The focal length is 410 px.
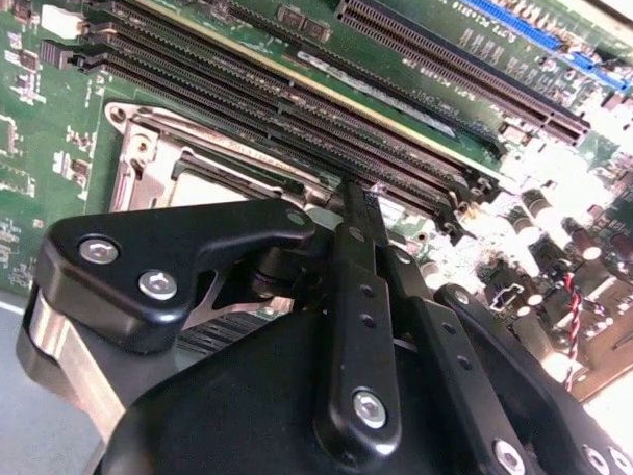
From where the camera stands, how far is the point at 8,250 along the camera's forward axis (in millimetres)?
193

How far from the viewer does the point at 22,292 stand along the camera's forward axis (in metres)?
0.21

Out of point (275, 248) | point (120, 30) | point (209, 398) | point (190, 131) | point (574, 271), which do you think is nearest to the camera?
point (209, 398)

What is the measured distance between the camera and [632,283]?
158mm

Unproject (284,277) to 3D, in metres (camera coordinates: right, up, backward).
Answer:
(-0.008, -0.010, -0.107)

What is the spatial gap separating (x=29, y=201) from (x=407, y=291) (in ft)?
0.54

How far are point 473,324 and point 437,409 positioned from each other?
0.121 ft

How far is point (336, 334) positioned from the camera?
2.99 inches

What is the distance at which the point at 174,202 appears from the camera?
16.1cm

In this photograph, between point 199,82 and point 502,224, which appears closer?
point 199,82

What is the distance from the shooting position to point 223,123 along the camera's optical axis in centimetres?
14.9

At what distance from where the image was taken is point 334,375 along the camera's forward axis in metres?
0.07

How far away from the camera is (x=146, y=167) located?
154mm

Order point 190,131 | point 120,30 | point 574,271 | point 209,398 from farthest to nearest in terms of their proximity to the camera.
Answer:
point 574,271 → point 190,131 → point 120,30 → point 209,398

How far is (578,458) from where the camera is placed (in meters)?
0.08

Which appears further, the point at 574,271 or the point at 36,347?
the point at 574,271

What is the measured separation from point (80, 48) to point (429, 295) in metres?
0.13

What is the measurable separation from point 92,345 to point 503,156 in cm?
12.3

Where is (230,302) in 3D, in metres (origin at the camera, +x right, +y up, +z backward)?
(-0.022, -0.017, -0.107)

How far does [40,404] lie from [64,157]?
0.353ft

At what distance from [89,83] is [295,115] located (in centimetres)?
7.5

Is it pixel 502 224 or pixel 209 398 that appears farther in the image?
pixel 502 224

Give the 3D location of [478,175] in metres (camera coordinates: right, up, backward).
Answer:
(0.055, 0.021, -0.140)
